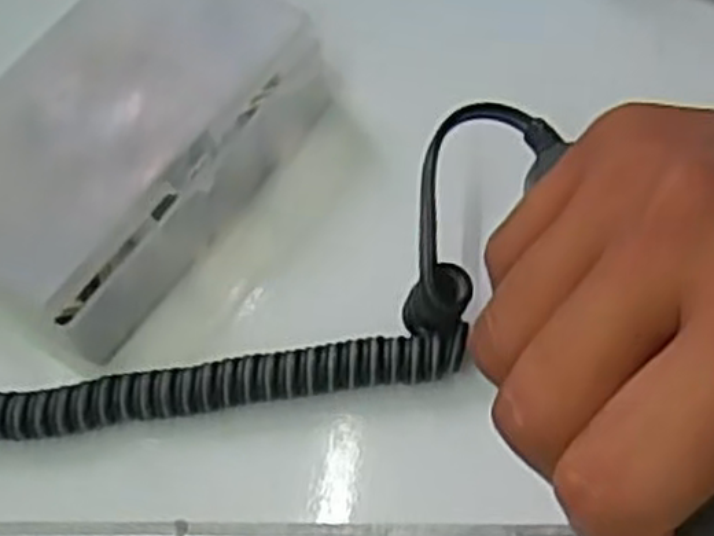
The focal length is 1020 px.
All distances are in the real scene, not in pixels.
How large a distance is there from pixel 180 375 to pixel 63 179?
0.065m

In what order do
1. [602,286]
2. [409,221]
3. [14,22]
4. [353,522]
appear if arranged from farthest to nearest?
[14,22]
[409,221]
[353,522]
[602,286]

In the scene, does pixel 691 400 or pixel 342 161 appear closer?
pixel 691 400

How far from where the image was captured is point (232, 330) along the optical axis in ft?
0.989

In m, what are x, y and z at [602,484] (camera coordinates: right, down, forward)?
(0.040, 0.036, 0.162)

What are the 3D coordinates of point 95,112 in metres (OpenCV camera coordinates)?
(-0.073, -0.043, 0.304)

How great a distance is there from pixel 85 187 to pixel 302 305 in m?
0.068

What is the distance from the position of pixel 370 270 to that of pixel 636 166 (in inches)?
4.90

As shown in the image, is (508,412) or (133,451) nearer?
(508,412)

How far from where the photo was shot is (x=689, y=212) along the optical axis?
17.0 cm

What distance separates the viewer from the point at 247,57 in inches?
12.32

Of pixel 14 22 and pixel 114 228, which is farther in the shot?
pixel 14 22

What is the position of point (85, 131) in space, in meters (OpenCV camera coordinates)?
(-0.075, -0.038, 0.303)

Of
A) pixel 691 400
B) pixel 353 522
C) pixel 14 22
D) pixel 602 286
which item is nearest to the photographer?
pixel 691 400

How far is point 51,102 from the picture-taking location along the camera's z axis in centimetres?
30.9

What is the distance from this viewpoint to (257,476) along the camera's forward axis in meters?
0.278

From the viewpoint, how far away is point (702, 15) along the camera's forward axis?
33.7 centimetres

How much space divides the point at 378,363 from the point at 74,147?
0.106 meters

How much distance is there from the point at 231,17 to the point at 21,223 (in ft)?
0.283

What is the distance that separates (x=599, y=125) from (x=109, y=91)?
154 mm

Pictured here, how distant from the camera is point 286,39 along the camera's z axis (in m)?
0.312

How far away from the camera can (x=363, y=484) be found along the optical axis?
272 millimetres

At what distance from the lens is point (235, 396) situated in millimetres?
285
